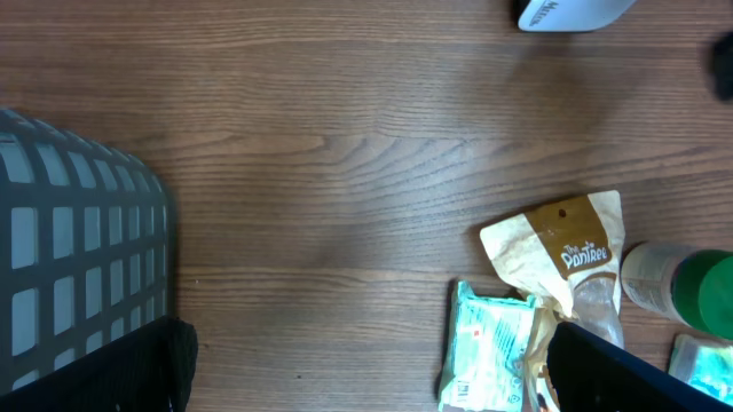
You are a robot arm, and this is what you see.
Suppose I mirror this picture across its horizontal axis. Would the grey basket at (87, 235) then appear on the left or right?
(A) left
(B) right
A
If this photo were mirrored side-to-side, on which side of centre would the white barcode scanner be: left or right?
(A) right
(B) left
B
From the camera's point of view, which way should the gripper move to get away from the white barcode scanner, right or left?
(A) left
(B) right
A
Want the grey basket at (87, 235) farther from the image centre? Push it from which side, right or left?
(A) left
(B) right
B
